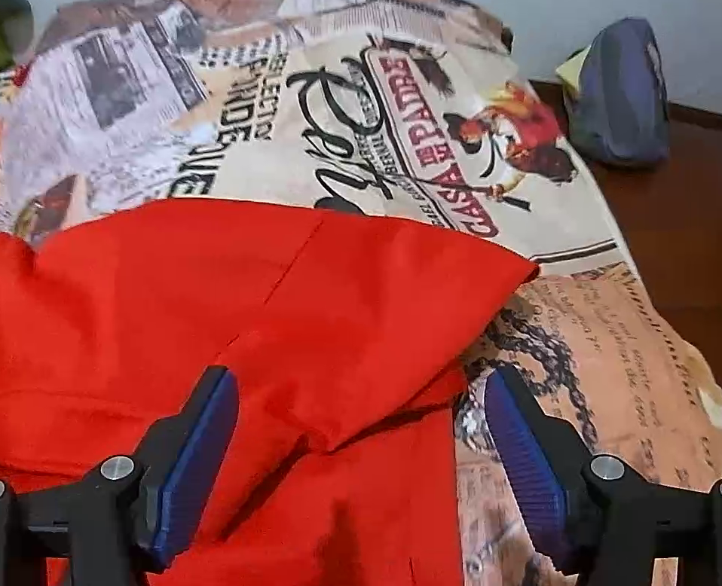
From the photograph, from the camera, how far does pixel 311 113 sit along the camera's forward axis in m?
0.457

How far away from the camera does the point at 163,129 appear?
1.656ft

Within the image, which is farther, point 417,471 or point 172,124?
point 172,124

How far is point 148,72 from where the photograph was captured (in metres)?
0.514

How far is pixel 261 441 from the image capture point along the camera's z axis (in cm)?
22.8

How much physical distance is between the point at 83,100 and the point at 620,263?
0.654 meters

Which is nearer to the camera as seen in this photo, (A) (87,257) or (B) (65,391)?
(B) (65,391)

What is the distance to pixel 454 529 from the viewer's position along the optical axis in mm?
225

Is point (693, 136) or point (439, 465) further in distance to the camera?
point (693, 136)

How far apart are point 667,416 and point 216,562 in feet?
0.919

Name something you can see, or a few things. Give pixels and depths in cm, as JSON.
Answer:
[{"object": "blue bag", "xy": [625, 99], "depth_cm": 110.3}, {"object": "newspaper-print bedcover", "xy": [295, 99], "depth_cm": 45.9}]

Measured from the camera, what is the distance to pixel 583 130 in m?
1.200

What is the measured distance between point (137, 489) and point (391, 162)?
41.3cm

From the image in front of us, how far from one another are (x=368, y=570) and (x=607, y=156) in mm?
1307

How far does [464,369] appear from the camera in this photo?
0.297 m

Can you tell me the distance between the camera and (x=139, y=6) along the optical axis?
1.799ft

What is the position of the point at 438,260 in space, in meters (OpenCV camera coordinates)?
(0.050, -0.021, 0.294)

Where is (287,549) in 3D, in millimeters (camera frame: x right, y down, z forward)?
(-37, 132, 209)
